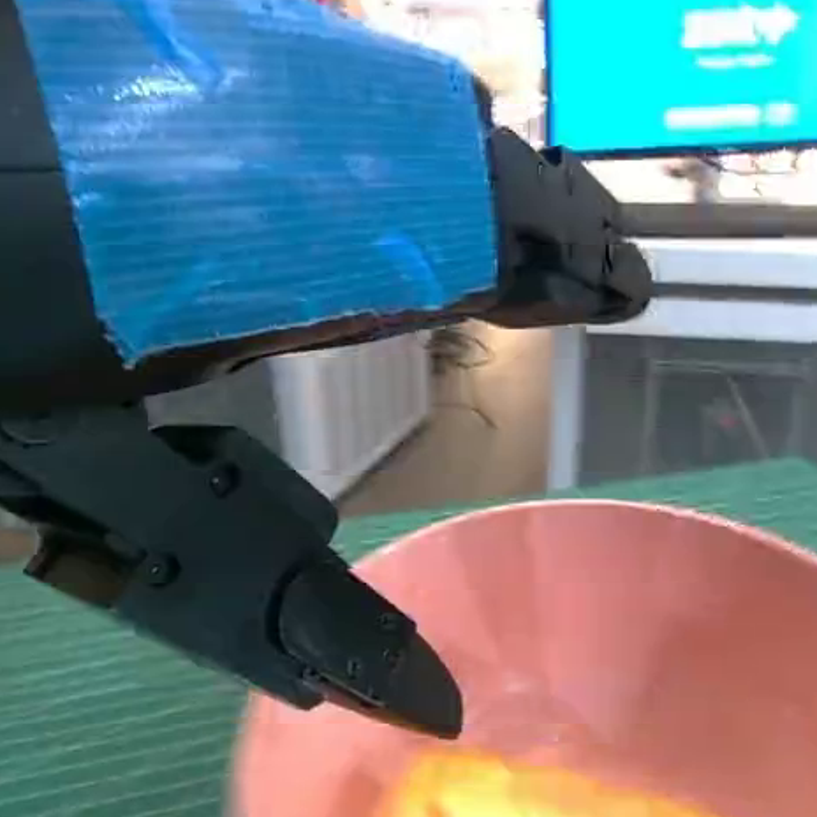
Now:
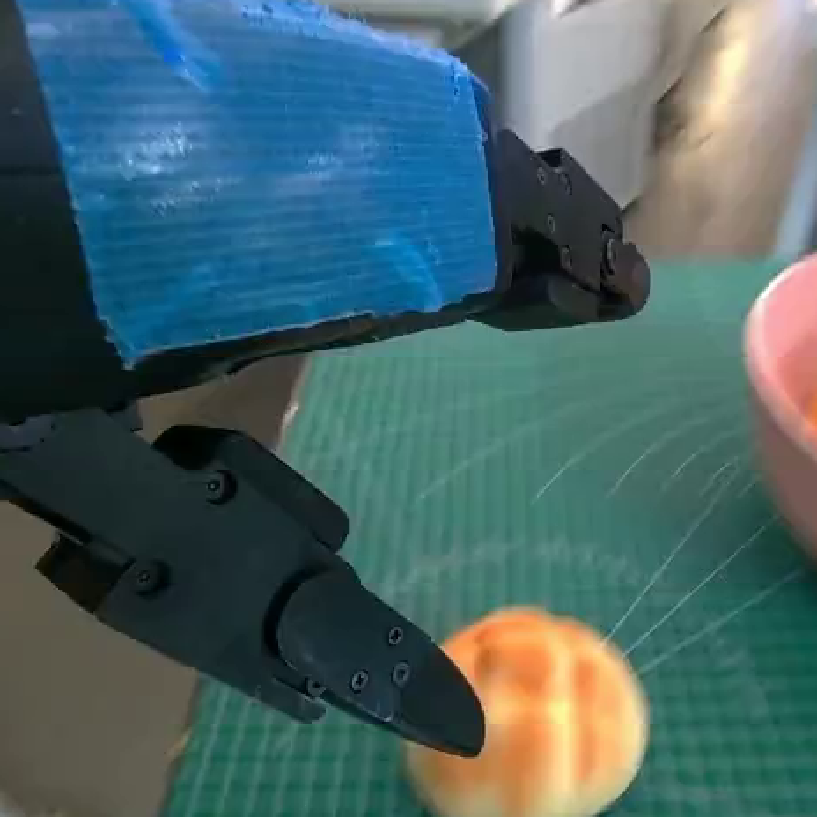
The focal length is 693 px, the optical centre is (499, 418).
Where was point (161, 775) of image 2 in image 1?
out of view
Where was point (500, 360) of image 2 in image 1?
[74, 704]
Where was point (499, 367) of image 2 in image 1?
[67, 717]
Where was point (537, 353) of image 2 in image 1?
[133, 684]
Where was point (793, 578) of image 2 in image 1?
out of view
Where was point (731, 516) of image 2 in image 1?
out of view
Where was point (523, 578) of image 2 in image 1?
out of view
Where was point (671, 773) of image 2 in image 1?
out of view
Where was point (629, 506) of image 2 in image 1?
out of view
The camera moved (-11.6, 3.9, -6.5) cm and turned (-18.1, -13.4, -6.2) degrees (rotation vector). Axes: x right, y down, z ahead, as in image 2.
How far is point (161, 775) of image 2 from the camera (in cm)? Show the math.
In image 1: out of view, so can't triangulate
Estimated depth ≈ 24.0 cm
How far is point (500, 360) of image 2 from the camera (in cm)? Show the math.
In image 1: (74, 704)
Lens distortion: small
With the camera's turn undone = (74, 704) rotated by (18.1, 13.4, 6.2) degrees = (278, 423)
Disparity in x = 278 - 500 = -222 px
Pixels from centre = 278 - 499 = -221 px
Depth = (focal length × move right - pixels from centre × move ahead) / disparity = (693 × (-11.6) - (-221) × (-6.5)) / (-222) = (-8038.8 - 1436.5) / (-222) = -9475.3 / (-222) = 42.7 cm
